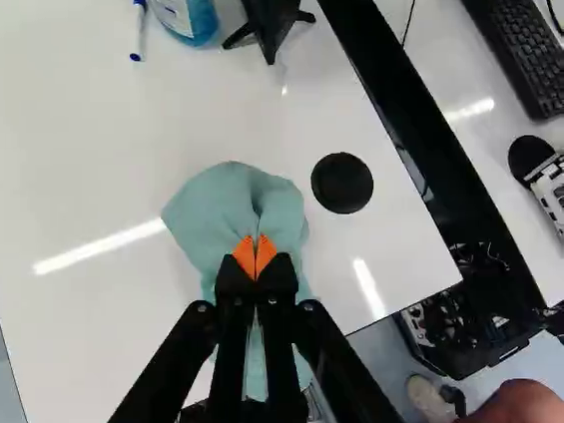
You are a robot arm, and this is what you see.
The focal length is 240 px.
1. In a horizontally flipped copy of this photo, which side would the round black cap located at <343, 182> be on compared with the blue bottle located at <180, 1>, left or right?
left
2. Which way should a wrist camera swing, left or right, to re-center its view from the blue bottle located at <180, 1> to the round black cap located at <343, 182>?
right
